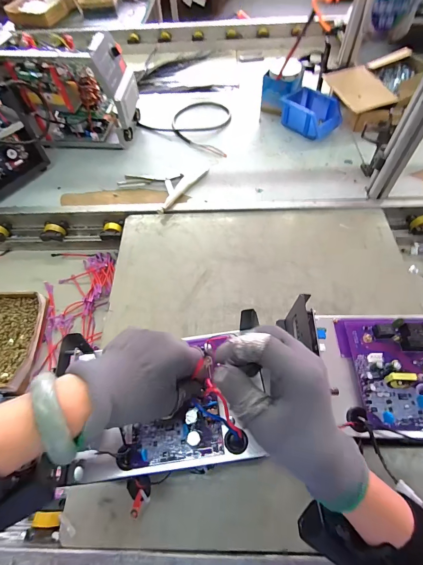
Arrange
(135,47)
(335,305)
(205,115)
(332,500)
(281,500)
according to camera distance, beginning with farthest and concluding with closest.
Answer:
(135,47), (205,115), (335,305), (281,500), (332,500)

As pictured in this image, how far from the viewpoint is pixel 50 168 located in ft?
2.60

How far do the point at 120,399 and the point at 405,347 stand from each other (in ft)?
1.07

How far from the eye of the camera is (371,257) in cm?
60.7

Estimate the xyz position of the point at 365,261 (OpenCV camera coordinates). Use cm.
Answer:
(32.0, -4.3, 60.1)

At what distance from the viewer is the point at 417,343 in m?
0.34

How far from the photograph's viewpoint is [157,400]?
0.26 metres

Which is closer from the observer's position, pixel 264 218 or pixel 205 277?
pixel 205 277

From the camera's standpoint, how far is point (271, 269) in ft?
1.98

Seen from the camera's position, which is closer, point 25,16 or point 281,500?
point 281,500

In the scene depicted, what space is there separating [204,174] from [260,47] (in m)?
0.92

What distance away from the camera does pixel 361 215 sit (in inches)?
26.14

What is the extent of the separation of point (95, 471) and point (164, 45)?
1552mm

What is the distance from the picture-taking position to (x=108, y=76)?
0.68 meters

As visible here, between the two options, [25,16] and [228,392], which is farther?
[25,16]

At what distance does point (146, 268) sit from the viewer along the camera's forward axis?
61.2 cm

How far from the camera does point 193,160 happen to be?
2.559 feet

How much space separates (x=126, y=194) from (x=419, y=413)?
701 millimetres

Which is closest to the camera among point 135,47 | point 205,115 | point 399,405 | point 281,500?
point 399,405

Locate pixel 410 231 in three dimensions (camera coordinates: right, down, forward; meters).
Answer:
(0.473, -0.121, 0.689)

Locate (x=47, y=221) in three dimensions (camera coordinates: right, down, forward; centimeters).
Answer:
(-40.5, -15.0, 71.8)

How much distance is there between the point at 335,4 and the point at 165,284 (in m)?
1.19

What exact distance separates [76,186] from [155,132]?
28.6 cm
